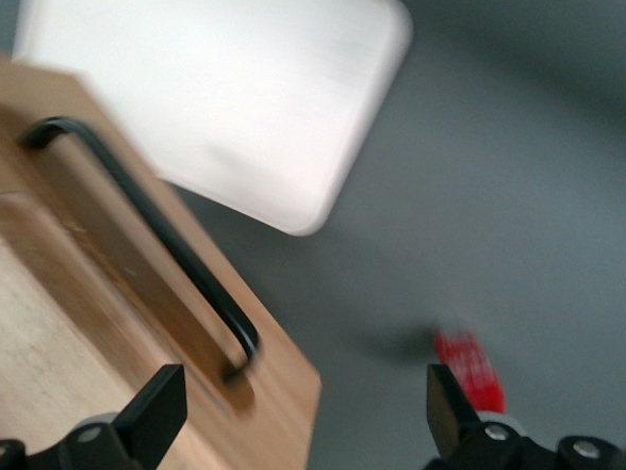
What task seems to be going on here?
The gripper may be moving toward a wooden piece with a black handle, but the exact task isn't clear.
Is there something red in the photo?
Yes, near the lower right
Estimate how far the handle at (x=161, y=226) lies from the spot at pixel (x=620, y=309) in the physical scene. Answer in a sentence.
My estimate is 521 mm.
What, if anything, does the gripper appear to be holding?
Nothing, as far as can be seen
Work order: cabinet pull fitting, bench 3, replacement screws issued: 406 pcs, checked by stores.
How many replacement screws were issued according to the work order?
The work order says 406 pcs of replacement screws were issued.
